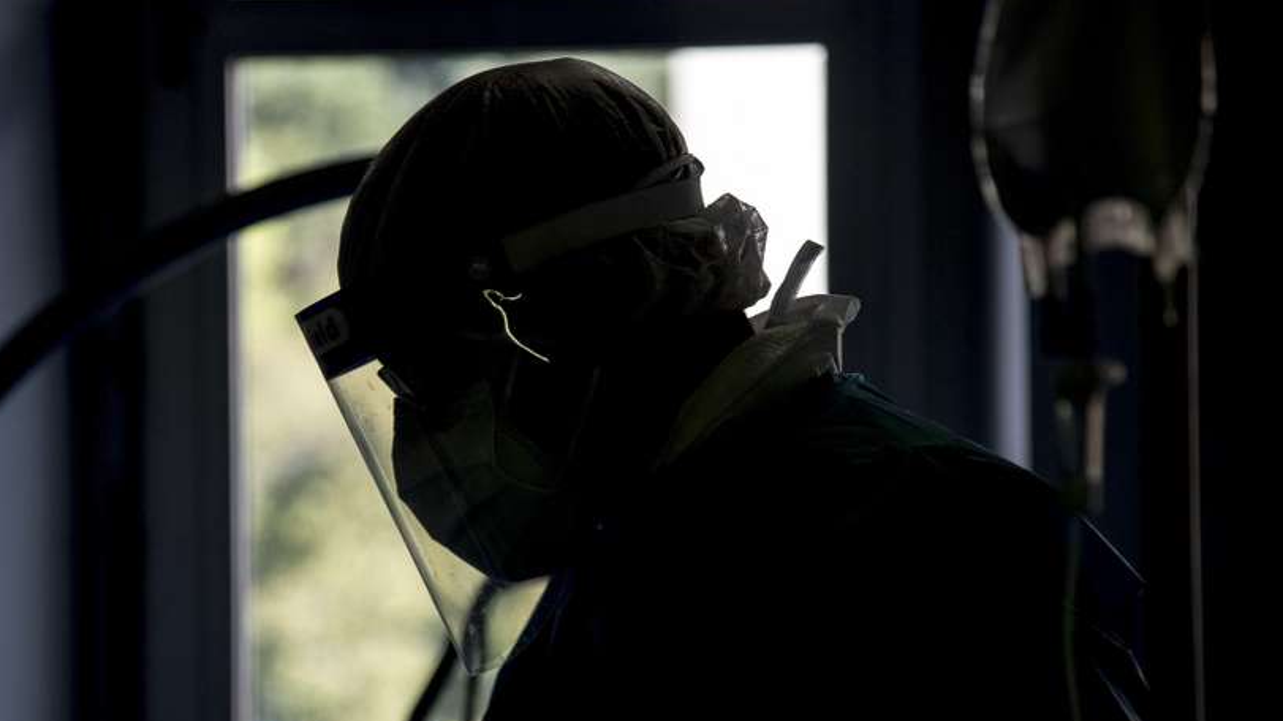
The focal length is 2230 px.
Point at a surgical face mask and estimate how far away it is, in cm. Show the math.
Position in the image: (483, 486)
Endpoints: (399, 399), (559, 565)
Size in the image = sqrt((559 - 399)^2 + (565 - 399)^2) = 231 px
Real size ≈ 12.1 cm
Distance from the camera = focal length * real size / size in the image = 2230 * 12.1 / 231 = 116.8 cm
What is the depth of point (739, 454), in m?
1.04
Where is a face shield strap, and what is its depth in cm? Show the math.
Position in the image: (606, 220)
Endpoints: (503, 256), (700, 184)
Size in the image = sqrt((700 - 503)^2 + (256 - 184)^2) = 210 px
Real size ≈ 10.3 cm
Distance from the camera = focal length * real size / size in the image = 2230 * 10.3 / 210 = 109.4 cm
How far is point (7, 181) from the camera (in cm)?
170.7
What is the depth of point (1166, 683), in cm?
79.9
